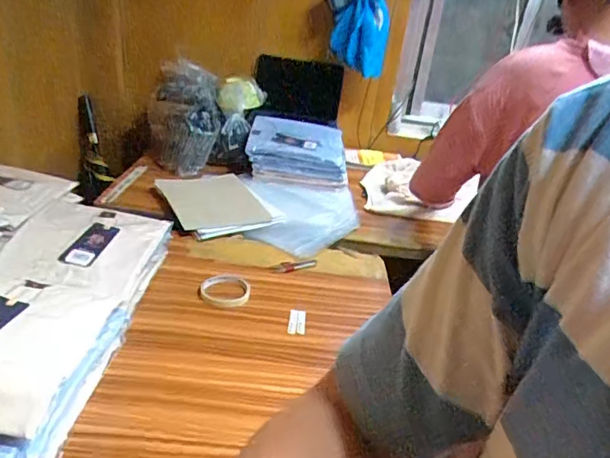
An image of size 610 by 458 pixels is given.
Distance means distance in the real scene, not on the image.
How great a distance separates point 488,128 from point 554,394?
770mm

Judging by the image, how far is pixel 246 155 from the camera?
1339 mm

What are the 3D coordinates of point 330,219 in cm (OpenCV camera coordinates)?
(5.8, -2.2, 115.8)

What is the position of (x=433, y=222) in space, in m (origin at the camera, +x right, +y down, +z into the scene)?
(0.310, -0.015, 1.223)

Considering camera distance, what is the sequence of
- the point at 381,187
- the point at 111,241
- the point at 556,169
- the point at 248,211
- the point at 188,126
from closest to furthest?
the point at 556,169
the point at 111,241
the point at 188,126
the point at 381,187
the point at 248,211

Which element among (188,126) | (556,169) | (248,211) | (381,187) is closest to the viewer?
(556,169)

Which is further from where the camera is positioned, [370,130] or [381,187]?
[370,130]

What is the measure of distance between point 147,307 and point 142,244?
104 millimetres

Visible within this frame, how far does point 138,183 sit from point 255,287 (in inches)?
18.43

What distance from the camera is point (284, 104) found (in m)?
1.603

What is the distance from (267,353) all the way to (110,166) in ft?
3.506

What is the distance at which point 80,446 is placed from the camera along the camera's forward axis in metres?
0.590

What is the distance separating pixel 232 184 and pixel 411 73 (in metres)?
0.696

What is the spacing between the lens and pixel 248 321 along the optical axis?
834mm

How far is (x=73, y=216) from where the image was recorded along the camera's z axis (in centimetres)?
85.7

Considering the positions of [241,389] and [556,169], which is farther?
[241,389]

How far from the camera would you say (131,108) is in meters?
1.251

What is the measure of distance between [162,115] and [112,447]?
0.834 meters

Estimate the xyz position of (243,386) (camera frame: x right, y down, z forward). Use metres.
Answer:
(-0.086, 0.219, 0.702)

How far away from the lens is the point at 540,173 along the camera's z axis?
0.835 ft

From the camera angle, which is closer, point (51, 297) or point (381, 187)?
point (51, 297)

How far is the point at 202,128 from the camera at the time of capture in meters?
1.323

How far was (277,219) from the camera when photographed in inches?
44.53
